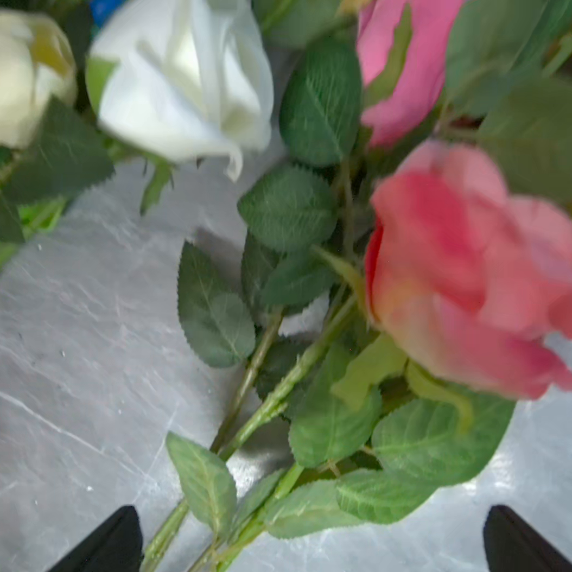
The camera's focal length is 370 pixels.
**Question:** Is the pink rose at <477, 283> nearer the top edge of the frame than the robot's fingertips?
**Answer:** Yes.

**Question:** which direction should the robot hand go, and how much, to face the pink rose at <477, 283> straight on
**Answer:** Before approaching the pink rose at <477, 283>, the arm must first move 37 millimetres to the right and 57 millimetres up.

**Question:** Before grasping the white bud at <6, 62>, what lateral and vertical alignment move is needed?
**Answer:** The alignment correction needed for the white bud at <6, 62> in the tool frame is 99 millimetres to the left and 104 millimetres up.

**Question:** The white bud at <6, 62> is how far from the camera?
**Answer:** In this image, the depth of the white bud at <6, 62> is roughly 117 millimetres.

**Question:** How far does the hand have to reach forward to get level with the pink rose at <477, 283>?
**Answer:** The approach depth from the fingertips to the pink rose at <477, 283> is about 16 millimetres.

